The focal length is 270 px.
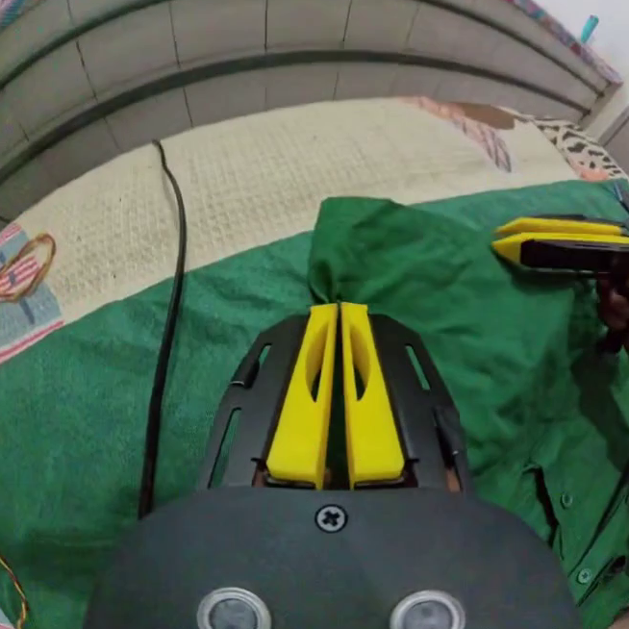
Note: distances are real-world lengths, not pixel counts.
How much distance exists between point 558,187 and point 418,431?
1.761 ft

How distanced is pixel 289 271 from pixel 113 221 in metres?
0.211

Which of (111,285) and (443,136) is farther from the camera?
(443,136)

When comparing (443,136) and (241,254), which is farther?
(443,136)

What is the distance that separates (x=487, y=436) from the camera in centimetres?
16.1

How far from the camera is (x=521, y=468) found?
0.503 feet

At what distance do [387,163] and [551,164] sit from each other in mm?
414

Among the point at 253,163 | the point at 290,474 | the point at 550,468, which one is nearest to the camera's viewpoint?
the point at 290,474

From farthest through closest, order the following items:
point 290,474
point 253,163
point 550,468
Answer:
point 253,163
point 550,468
point 290,474

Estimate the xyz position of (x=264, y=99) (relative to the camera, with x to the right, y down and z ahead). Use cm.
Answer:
(-17.4, -67.0, 68.4)

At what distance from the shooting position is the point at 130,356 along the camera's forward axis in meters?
0.180

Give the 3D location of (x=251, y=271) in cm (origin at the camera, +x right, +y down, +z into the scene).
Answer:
(-5.0, -3.4, 21.0)

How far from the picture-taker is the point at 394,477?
0.061 metres

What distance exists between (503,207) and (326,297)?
26.1cm

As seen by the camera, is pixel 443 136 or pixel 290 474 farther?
pixel 443 136

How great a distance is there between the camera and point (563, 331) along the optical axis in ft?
0.639

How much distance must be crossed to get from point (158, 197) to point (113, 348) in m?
0.167

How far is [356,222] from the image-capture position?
0.225 metres

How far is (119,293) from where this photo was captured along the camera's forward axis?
0.210 meters

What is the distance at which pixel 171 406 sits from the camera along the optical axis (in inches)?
6.69

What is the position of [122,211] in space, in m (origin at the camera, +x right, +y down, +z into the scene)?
(-0.213, -0.111, 0.243)

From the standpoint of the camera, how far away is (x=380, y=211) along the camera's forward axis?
0.230 meters

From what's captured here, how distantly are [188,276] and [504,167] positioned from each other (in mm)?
474
